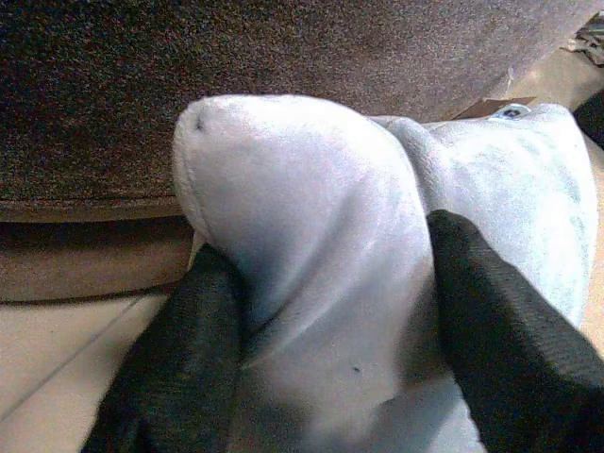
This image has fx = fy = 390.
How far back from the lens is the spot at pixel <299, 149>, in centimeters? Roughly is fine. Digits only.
7

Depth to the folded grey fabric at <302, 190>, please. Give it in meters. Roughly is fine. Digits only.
0.07

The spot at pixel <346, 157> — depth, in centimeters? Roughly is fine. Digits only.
7

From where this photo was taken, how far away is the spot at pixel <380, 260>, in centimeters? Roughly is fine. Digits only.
8

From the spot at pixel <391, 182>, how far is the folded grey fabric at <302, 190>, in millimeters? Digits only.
20

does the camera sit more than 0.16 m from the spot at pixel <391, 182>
Nope

